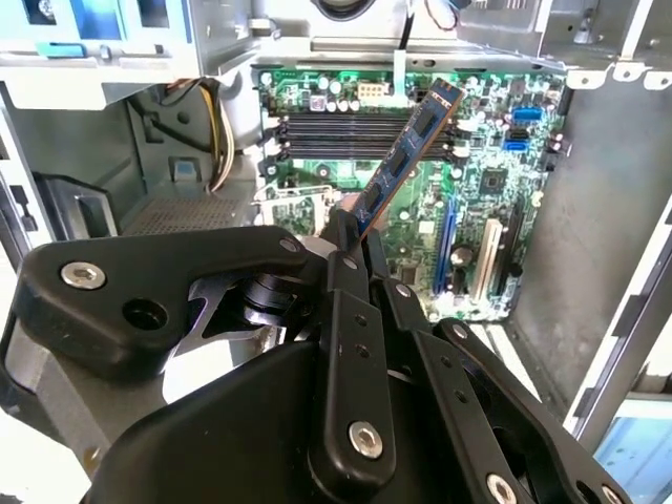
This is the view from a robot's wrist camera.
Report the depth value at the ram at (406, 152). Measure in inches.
5.6 in
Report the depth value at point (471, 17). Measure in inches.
10.8 in
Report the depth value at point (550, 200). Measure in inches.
14.1 in
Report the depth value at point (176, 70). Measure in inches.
7.0 in
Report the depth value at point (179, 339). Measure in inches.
2.7 in
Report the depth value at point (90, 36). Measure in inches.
6.5 in
